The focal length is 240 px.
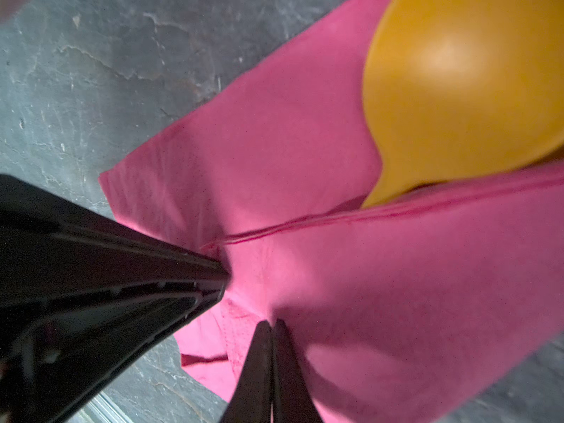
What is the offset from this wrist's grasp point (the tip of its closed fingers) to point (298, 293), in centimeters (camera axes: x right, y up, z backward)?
(1.1, 1.9, 0.8)

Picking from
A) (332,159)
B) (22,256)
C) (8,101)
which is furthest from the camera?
(8,101)

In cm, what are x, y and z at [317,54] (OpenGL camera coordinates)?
(1.0, 4.3, -6.7)

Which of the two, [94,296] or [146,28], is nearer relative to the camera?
[94,296]

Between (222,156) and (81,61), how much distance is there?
9.1 cm

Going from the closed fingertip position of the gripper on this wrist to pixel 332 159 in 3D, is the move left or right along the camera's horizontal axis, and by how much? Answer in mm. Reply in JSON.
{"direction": "right", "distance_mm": 21}

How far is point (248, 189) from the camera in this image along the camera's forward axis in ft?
0.292

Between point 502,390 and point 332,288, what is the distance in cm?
5.8

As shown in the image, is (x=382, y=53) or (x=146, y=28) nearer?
(x=382, y=53)

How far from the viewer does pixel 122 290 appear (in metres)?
0.068

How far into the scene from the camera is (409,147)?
6.1 cm

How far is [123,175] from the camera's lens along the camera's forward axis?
0.117 m

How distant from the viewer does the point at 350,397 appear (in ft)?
0.283

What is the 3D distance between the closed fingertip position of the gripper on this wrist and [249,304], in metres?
0.015

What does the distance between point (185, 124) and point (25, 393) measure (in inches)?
3.56

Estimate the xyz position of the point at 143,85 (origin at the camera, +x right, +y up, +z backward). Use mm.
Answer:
(-60, 51, -98)

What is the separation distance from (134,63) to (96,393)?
11.7 cm

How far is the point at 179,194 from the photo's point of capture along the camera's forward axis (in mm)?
105

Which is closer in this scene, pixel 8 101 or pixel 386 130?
pixel 386 130

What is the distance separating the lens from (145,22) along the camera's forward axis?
8.9cm

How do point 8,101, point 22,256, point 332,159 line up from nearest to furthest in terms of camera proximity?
point 22,256 → point 332,159 → point 8,101

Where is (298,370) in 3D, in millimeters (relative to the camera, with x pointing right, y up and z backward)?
(5, -43, -70)

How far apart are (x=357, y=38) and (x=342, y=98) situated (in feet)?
0.046

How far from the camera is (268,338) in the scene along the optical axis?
0.270 ft

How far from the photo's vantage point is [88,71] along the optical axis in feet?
0.357

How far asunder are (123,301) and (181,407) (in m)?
0.143

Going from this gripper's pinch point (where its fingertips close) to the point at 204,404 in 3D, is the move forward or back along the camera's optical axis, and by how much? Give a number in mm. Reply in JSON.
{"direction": "forward", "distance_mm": 56}
